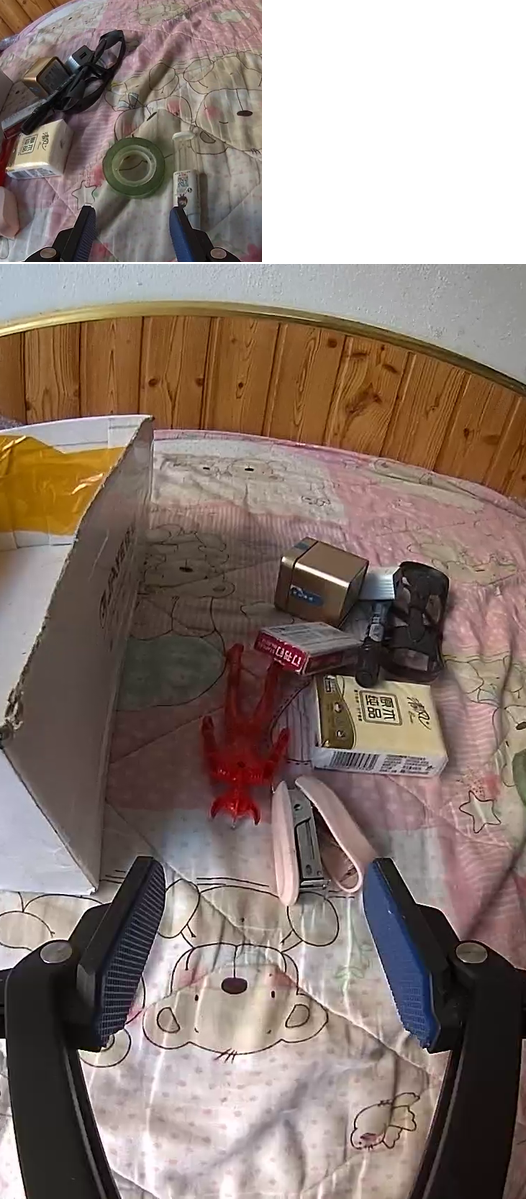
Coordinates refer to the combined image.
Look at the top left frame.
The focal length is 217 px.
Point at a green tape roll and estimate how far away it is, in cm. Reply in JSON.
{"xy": [133, 167], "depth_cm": 17.7}
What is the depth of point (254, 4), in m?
0.238
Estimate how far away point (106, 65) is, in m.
0.274
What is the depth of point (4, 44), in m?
0.601
